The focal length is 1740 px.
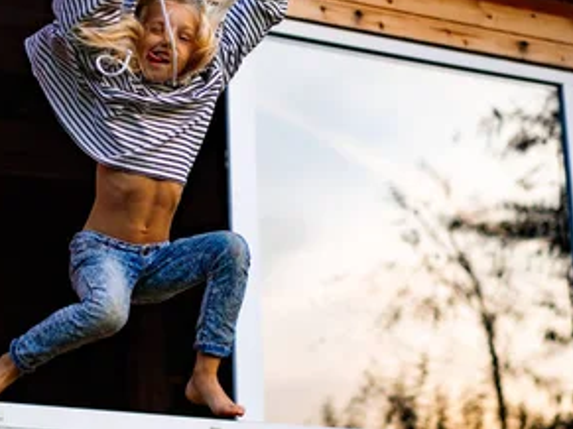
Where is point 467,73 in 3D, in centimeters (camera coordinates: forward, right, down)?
(789, 82, -64)

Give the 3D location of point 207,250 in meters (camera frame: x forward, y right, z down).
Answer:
(5.86, -0.27, 0.12)

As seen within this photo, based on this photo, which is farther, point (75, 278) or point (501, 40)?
point (501, 40)

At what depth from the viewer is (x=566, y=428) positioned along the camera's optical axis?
29.7 ft

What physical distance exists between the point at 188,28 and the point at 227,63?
0.39 meters

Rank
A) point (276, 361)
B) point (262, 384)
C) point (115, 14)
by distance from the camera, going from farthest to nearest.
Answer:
point (276, 361) > point (262, 384) > point (115, 14)

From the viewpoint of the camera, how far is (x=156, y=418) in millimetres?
6435

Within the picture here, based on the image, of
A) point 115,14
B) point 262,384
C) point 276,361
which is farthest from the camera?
point 276,361

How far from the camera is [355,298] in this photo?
8864 mm

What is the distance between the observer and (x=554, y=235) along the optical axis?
918cm

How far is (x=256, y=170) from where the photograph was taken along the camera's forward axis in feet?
25.5

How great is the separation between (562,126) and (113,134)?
288 centimetres

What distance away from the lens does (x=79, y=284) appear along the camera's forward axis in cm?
577

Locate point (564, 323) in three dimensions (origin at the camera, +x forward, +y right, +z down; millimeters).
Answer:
(9080, 1441, 567)

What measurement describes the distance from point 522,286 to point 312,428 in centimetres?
285

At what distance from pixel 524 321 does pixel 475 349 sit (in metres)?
0.30

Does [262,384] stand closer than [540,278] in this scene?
Yes

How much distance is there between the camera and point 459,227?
9.34m

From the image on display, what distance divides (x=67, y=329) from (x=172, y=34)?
1.02 meters

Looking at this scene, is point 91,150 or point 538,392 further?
point 538,392

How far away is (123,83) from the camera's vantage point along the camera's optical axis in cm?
576

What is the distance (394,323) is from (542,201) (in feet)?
3.47

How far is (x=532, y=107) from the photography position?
27.6 feet
